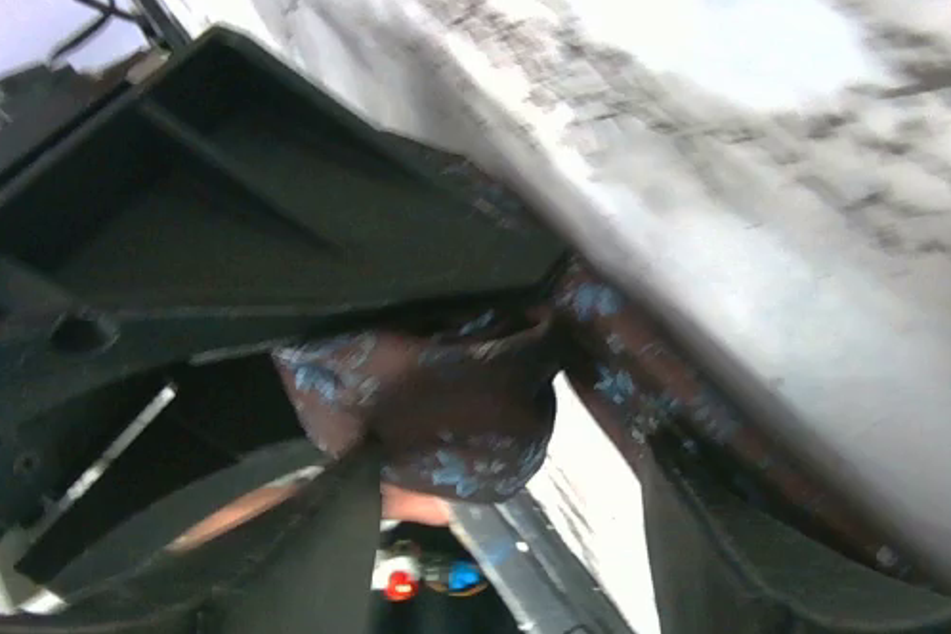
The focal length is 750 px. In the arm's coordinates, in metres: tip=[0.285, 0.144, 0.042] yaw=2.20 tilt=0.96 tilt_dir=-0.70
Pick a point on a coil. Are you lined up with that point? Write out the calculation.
Coil: at (436, 409)
Spot straight below the gripper: (515, 454)
Error right in the picture ≈ -0.010 m
Error up in the picture ≈ 0.017 m
Picture right, in the arm's axes = (cos(yaw), sin(yaw)) = (cos(2.20), sin(2.20)) = (-0.589, 0.808)
Picture up, in the arm's axes = (-sin(yaw), cos(yaw)) = (-0.808, -0.589)
Move = error right × picture right + error up × picture up = -0.010 × (-0.589, 0.808) + 0.017 × (-0.808, -0.589) = (-0.008, -0.018) m
New position = tip + move = (0.285, 0.144) + (-0.008, -0.018) = (0.277, 0.126) m
Distance to move = √((-0.008)² + (-0.018)²) = 0.01970 m
Lined up (within 0.02 m)? 0.01970 < 0.02, so yes
